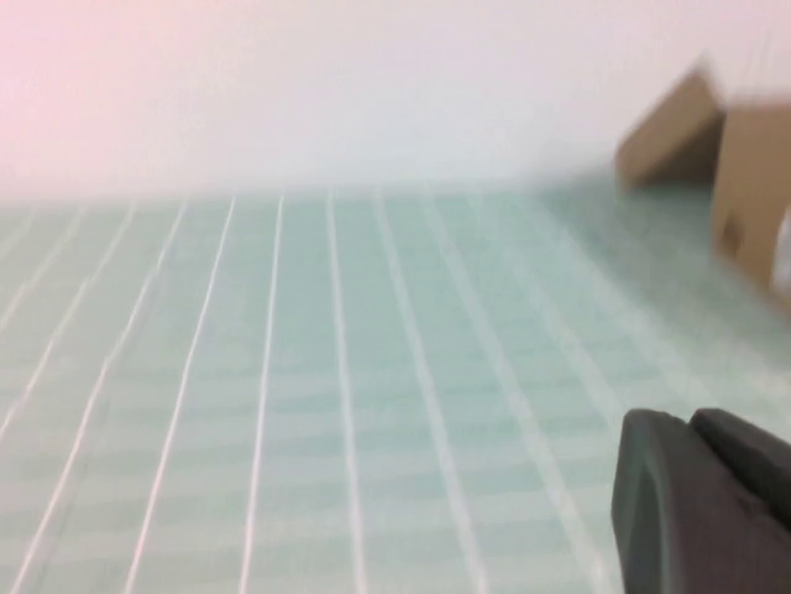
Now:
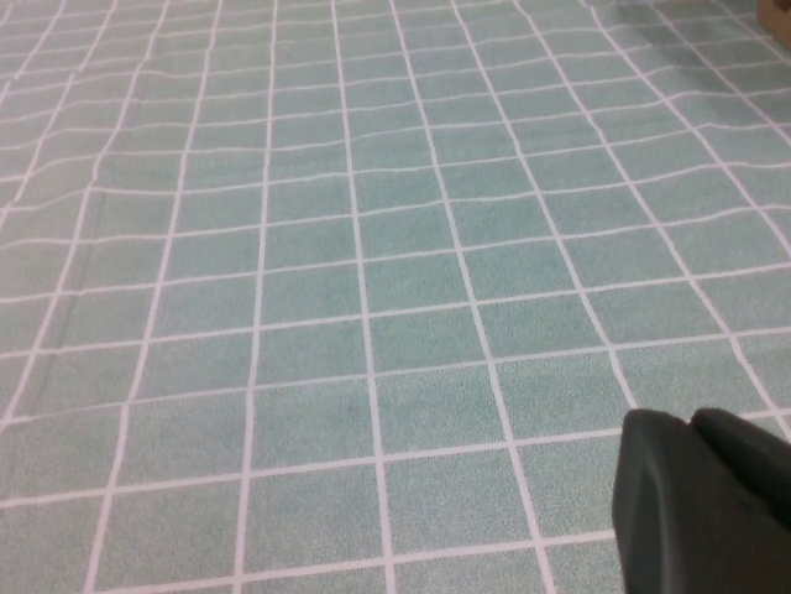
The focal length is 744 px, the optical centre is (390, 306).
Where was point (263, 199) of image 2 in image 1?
[261, 402]
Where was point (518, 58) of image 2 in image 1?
[497, 286]
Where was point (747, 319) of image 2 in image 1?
hidden
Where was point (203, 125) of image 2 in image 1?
[208, 335]
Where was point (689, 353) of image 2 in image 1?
hidden
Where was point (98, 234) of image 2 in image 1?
[100, 436]
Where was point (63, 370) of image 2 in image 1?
[54, 573]
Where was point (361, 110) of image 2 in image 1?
[354, 327]
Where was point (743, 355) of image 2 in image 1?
hidden
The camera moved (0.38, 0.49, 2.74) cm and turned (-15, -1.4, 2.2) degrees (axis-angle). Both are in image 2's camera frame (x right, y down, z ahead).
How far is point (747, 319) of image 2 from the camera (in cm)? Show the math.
Match in image 1: hidden, so can't triangulate
Estimated depth ≈ 29.1 cm
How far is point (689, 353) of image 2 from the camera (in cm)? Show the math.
Match in image 1: hidden, so can't triangulate
Estimated depth ≈ 28.0 cm
